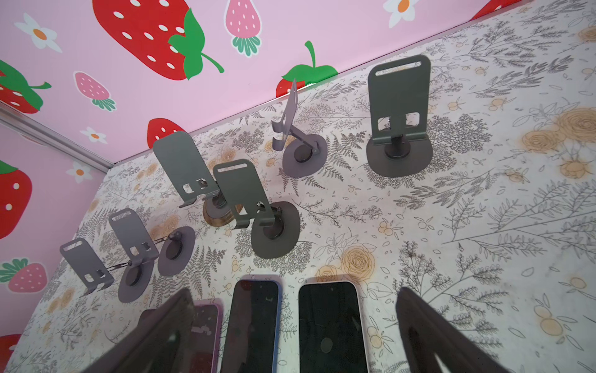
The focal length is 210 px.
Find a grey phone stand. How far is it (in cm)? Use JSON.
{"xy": [398, 146], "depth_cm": 29.2}
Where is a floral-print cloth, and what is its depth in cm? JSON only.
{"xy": [476, 231], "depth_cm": 21.8}
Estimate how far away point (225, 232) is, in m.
0.356
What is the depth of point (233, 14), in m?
0.378
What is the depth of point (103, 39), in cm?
41.3
